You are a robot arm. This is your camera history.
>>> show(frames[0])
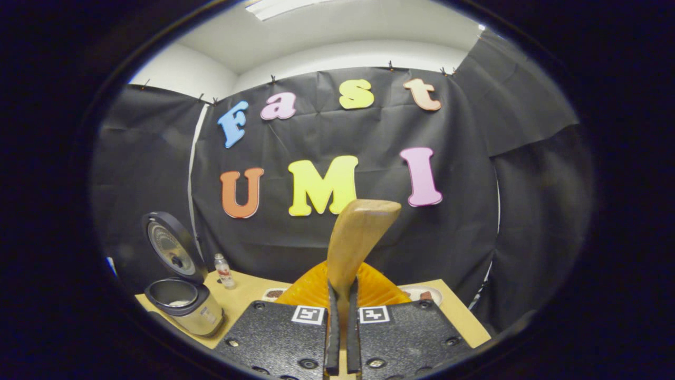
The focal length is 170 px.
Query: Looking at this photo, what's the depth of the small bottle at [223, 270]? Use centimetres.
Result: Around 51.9 cm.
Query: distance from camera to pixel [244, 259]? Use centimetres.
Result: Maybe 79.1 cm.
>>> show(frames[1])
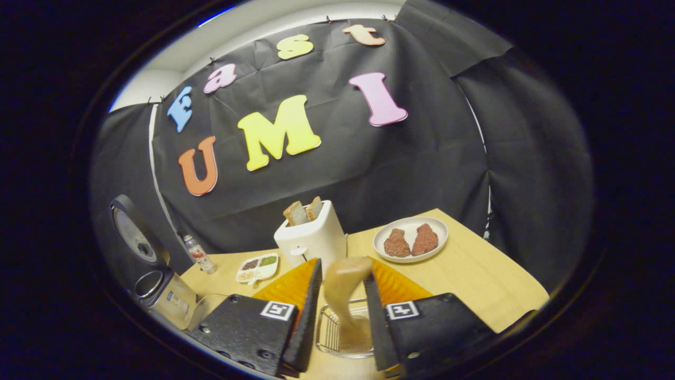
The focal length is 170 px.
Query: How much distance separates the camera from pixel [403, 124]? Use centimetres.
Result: I'd estimate 61.6 cm.
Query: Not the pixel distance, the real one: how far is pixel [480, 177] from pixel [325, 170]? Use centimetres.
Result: approx 77.3 cm
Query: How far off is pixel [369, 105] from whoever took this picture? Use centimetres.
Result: Maybe 60.7 cm.
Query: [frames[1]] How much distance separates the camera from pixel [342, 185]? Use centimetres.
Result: It's about 68.8 cm away.
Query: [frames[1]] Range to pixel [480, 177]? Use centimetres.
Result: Estimated at 63.6 cm.
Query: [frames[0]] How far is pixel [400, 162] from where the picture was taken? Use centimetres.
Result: 76.1 cm, roughly.
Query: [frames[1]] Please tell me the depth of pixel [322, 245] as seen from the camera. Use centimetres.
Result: Close to 34.7 cm.
